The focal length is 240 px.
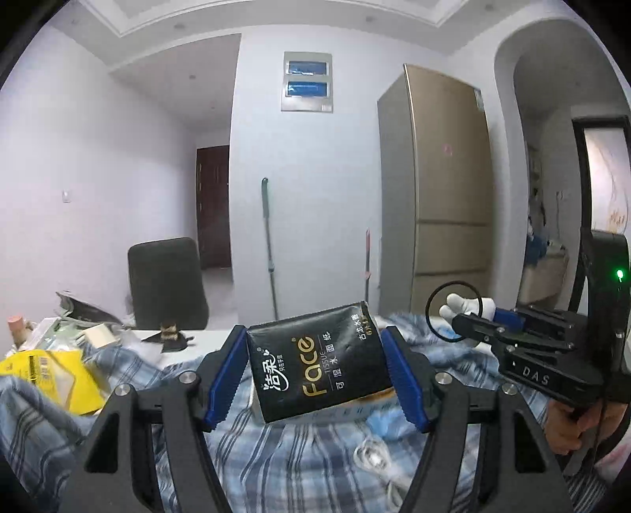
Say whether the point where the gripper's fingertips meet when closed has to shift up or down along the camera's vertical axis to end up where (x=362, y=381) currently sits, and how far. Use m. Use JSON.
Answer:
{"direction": "down", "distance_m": 0.019}

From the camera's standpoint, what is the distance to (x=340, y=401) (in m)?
0.099

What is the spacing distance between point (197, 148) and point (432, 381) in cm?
457.7

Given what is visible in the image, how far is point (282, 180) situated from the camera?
54.68 inches

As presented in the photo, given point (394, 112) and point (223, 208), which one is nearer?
point (394, 112)

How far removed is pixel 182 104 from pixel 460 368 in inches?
138.70

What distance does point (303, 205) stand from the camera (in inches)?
56.52

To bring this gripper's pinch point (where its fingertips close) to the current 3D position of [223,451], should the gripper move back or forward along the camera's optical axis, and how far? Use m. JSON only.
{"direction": "forward", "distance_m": 0.079}

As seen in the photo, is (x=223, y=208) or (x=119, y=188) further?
(x=223, y=208)

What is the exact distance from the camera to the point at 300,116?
4.278 ft

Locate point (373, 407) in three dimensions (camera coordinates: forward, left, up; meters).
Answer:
(0.271, -0.075, -0.182)

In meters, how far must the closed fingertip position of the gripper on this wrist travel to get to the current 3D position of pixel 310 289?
1.425

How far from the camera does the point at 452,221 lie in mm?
1029

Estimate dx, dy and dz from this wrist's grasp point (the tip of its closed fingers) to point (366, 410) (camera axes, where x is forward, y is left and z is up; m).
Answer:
(0.141, -0.066, -0.153)

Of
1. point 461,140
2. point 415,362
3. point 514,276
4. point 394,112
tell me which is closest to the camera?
point 415,362

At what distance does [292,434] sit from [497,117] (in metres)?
1.882

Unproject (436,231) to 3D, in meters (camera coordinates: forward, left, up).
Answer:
(1.035, -0.571, 0.167)

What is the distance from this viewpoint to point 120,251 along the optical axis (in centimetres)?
174.2

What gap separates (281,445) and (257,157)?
1.448 m

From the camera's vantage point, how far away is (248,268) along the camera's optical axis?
58.15 inches

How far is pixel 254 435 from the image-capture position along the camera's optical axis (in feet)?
0.813

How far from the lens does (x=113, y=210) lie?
1.586 m

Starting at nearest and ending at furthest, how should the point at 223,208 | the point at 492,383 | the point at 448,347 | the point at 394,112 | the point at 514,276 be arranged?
the point at 492,383 < the point at 448,347 < the point at 394,112 < the point at 514,276 < the point at 223,208

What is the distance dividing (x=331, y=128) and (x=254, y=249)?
2.971ft

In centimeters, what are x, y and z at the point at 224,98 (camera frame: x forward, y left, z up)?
(231.7, 112.9, 207.1)

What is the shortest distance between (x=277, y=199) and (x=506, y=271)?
5.077ft

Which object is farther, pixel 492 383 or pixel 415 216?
pixel 415 216
